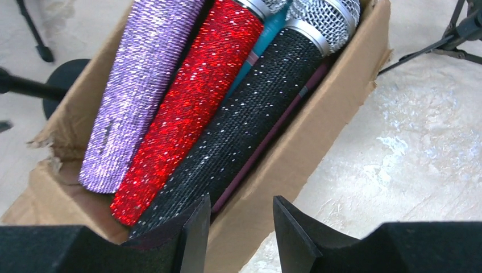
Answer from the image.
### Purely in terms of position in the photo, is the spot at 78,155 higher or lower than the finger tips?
higher

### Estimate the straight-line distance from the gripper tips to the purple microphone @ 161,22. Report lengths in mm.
127 millimeters

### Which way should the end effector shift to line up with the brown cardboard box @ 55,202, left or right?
left

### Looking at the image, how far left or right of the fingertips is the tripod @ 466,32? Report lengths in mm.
right by 202 millimeters

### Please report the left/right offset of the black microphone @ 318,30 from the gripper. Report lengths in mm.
right by 51 millimeters

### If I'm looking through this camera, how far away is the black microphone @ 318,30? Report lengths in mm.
161 millimeters

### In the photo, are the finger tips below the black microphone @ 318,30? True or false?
true

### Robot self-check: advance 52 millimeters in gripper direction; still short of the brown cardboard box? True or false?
false

